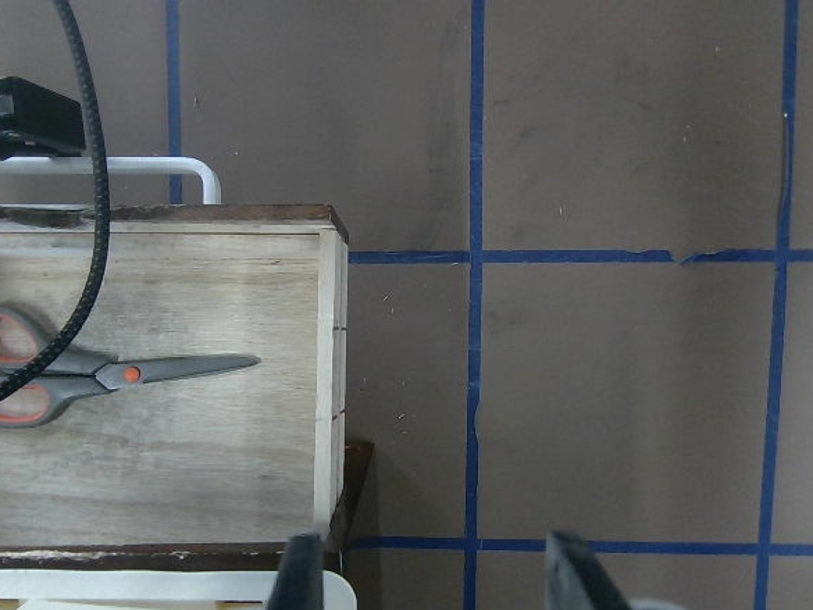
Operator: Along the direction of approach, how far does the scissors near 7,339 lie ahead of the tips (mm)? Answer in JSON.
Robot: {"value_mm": 269}
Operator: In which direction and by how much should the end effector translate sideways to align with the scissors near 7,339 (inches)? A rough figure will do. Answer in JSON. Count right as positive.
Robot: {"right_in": -10}
